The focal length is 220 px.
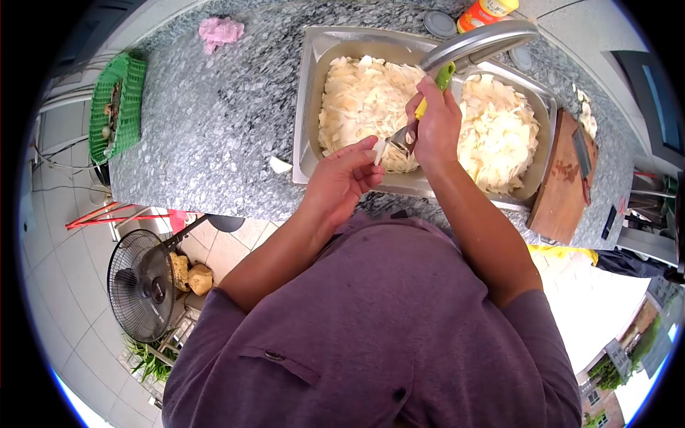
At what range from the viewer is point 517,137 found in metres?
0.468

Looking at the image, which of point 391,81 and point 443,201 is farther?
point 391,81

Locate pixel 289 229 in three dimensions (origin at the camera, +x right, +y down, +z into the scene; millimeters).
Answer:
(-93, 8, 293)

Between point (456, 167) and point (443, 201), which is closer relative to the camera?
point (456, 167)

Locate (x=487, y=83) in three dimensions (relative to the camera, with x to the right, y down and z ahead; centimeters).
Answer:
(36.3, -38.6, 43.6)

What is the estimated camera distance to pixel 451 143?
0.863ft

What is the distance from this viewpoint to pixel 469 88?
453 millimetres

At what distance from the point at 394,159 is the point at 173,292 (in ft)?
3.476

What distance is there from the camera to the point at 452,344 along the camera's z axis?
174 millimetres

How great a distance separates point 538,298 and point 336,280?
270mm

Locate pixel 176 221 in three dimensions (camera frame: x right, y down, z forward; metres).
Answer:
(-1.365, -0.016, 1.252)

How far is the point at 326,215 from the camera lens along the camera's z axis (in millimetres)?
292

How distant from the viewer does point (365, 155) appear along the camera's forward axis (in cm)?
29.6

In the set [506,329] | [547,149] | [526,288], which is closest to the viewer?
[506,329]

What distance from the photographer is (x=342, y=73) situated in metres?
0.497

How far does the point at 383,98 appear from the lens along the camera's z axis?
502mm

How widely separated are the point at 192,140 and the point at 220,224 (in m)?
1.084

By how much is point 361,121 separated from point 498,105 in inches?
14.81

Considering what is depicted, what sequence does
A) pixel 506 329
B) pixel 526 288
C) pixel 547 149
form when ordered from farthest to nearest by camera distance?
pixel 547 149
pixel 526 288
pixel 506 329

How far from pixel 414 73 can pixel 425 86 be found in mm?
363

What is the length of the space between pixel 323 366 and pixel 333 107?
1.906 feet

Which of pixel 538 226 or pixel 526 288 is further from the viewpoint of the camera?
pixel 538 226

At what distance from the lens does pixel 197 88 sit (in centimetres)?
39.8
